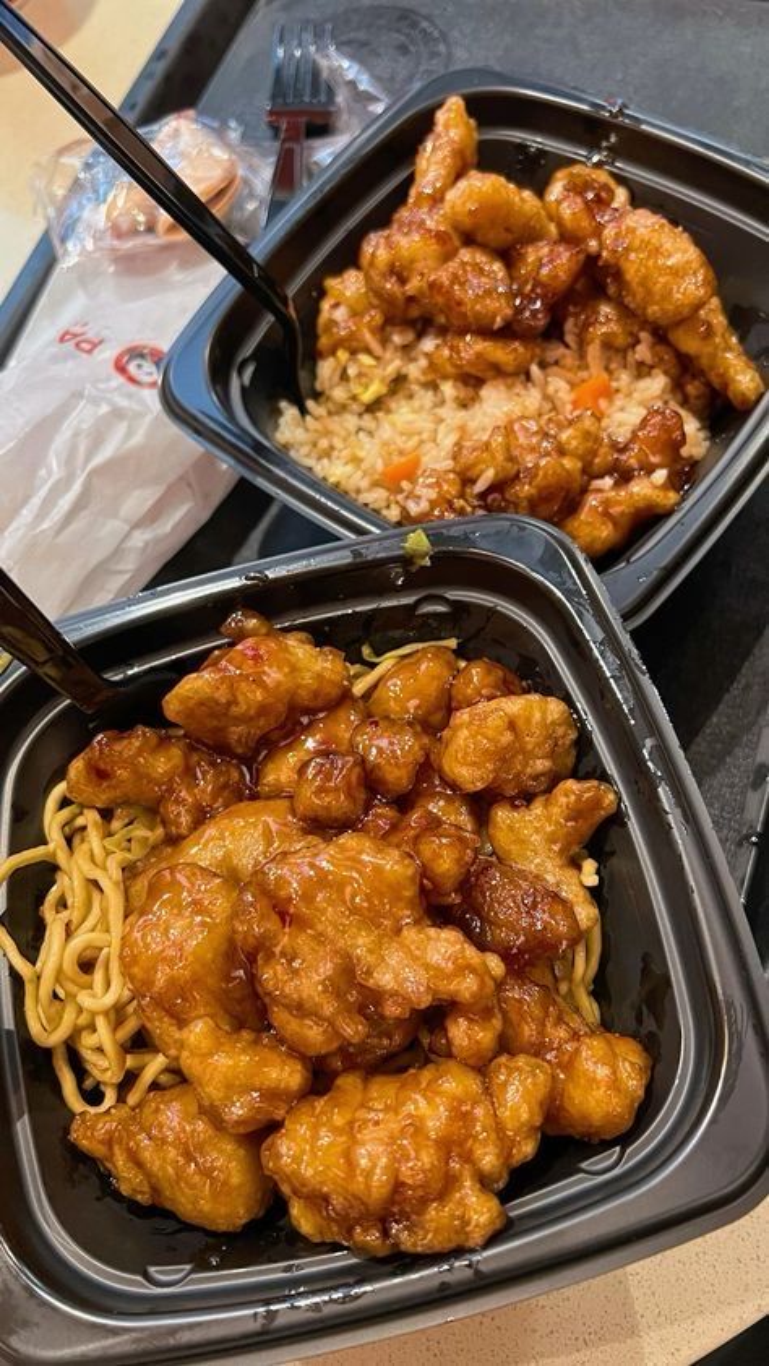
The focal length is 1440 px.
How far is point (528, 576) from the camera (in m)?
0.37
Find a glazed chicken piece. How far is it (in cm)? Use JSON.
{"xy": [409, 1154], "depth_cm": 31.5}
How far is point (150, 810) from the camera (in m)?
0.38
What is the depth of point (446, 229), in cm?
45.5
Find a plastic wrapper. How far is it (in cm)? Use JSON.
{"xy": [198, 161], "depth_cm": 53.2}
